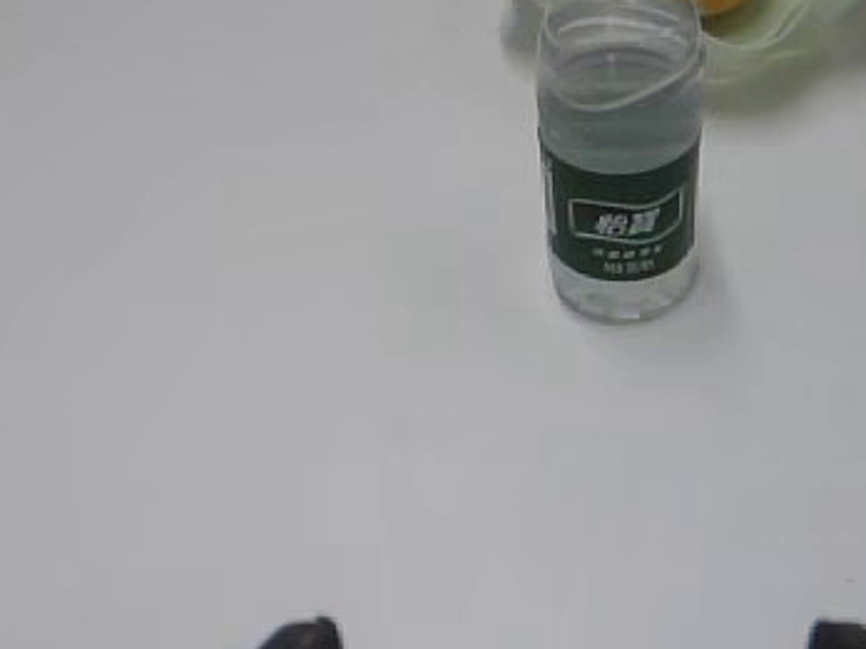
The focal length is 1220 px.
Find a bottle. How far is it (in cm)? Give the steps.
Position in the image: (620, 33)
Endpoints: (538, 83), (700, 83)
Apparent size = 700 − 538 = 162 px
True size ≈ 5.5 cm
Distance = focal length × true size ÷ apparent size = 1220 × 5.5 ÷ 162 = 41.4 cm
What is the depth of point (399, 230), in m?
0.53
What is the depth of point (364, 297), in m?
0.50
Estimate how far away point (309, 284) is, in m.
0.51
